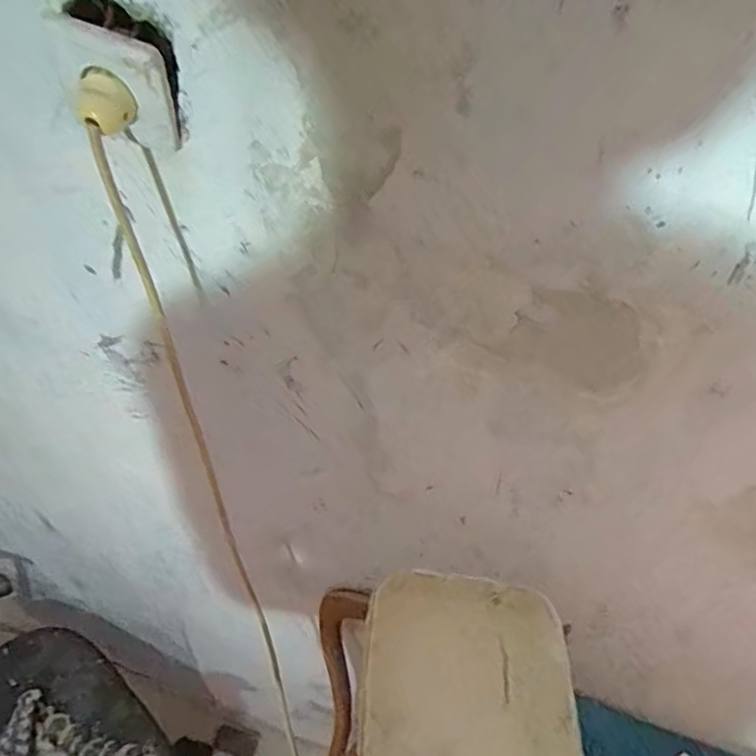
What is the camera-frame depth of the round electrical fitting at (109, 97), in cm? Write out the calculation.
Edge pixels: (105, 69), (105, 135)
True size across the view ≈ 4.3 cm
Size in pixels = 135 − 69 = 66 px
Focal length ≈ 620 px
Distance = focal length × true size / size in pixels = 620 × 4.3 / 66 = 40.4 cm
